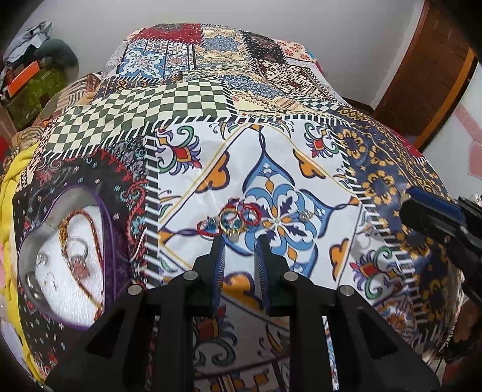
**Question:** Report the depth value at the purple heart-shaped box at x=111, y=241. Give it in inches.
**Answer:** Looks like 3.5in.

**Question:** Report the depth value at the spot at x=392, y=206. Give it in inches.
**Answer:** Looks like 5.6in.

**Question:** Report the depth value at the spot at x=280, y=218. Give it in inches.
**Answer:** Looks like 5.9in.

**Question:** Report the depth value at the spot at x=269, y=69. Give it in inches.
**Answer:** Looks like 18.4in.

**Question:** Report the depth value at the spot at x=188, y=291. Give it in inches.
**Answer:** Looks like 2.8in.

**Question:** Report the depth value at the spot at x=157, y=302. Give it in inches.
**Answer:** Looks like 2.4in.

